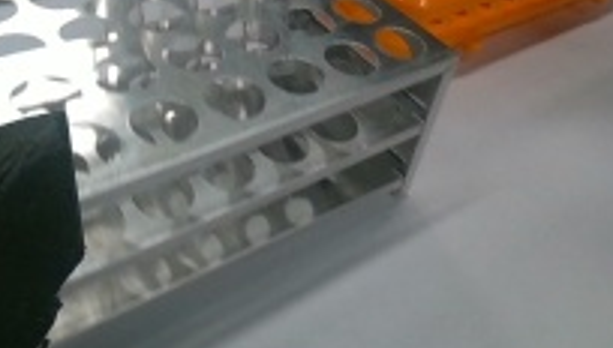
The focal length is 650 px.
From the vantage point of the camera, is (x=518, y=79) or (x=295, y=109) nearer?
(x=295, y=109)

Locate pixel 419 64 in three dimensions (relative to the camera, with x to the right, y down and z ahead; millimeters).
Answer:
(39, -38, 222)

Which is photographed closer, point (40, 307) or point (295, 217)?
point (40, 307)

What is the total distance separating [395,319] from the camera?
238 mm

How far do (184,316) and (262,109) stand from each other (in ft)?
0.26

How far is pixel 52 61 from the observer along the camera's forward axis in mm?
192

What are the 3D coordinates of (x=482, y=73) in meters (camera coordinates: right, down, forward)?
(0.098, -0.056, 0.357)

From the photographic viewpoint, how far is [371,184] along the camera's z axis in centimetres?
26.1

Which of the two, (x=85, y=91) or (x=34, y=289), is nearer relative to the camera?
(x=34, y=289)

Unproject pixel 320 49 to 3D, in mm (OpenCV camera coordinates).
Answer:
(5, -42, 218)

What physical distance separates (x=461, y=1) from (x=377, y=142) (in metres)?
0.13

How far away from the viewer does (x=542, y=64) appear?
374 mm

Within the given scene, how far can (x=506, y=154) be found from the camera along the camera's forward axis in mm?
313

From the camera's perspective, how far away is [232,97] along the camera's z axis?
0.20 m

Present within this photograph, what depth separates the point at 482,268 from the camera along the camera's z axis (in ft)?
0.86

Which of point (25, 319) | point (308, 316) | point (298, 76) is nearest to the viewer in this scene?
point (25, 319)

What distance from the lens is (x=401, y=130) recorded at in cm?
24.3

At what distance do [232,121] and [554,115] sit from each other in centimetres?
21.8

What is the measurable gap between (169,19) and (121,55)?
0.084 feet

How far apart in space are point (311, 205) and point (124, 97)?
0.09m

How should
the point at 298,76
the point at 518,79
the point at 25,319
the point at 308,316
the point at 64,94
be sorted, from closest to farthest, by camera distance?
the point at 25,319
the point at 64,94
the point at 298,76
the point at 308,316
the point at 518,79

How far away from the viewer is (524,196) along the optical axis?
29.4cm

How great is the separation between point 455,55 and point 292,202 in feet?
0.26
